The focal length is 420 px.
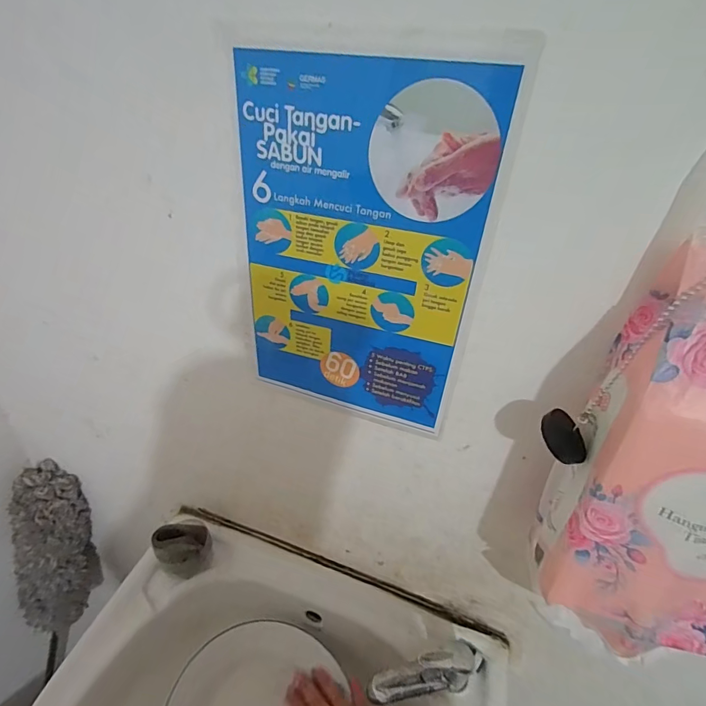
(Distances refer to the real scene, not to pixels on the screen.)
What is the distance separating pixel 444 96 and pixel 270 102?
0.121 meters

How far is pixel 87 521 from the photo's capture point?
2.620 feet

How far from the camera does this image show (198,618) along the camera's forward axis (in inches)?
22.68

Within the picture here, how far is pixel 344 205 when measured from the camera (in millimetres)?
311

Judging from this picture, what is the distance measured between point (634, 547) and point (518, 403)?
12.4 centimetres

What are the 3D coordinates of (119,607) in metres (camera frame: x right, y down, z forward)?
(-0.313, 0.340, 0.550)

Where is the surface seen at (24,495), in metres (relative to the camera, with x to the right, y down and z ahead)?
(-0.563, 0.242, 0.696)

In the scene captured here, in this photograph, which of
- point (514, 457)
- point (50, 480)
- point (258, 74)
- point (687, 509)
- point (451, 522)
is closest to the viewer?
point (687, 509)

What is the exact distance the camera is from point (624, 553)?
283mm

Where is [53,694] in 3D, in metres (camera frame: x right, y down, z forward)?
(-0.353, 0.401, 0.482)

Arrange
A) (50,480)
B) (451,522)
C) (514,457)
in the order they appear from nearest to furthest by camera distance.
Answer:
(514,457) < (451,522) < (50,480)

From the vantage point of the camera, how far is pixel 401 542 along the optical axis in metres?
0.520

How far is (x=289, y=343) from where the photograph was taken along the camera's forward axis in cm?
40.0

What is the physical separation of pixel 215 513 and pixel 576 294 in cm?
58.3

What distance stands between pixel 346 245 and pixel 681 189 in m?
0.213

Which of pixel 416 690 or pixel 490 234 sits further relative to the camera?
pixel 416 690

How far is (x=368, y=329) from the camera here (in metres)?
0.365

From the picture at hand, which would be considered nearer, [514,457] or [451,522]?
[514,457]

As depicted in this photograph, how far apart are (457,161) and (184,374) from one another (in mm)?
363

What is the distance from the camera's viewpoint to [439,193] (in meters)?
0.287

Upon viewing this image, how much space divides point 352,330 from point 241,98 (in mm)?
196

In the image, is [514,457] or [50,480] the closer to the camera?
[514,457]

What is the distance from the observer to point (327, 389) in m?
0.421
